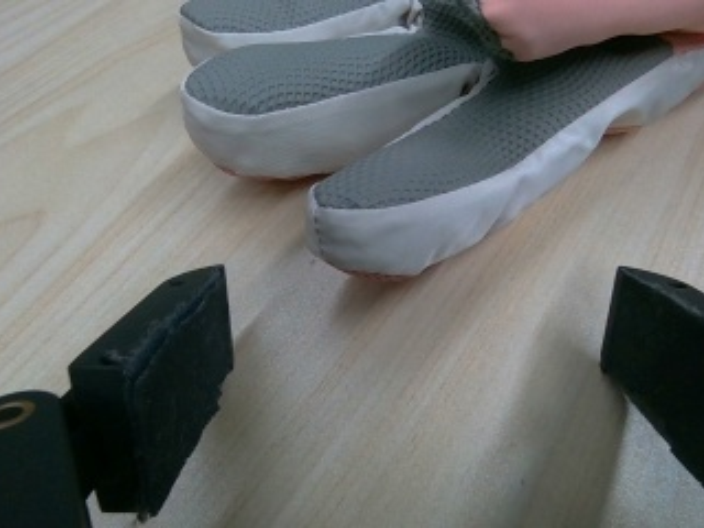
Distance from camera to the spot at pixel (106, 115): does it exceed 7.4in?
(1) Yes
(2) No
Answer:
(2) No
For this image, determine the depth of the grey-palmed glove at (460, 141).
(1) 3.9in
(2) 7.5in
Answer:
(1) 3.9in
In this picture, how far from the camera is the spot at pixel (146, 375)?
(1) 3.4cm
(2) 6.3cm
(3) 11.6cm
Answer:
(2) 6.3cm
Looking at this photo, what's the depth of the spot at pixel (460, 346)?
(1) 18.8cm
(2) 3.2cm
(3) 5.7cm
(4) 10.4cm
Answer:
(4) 10.4cm
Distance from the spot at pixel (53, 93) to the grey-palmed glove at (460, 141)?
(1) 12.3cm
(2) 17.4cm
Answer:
(1) 12.3cm
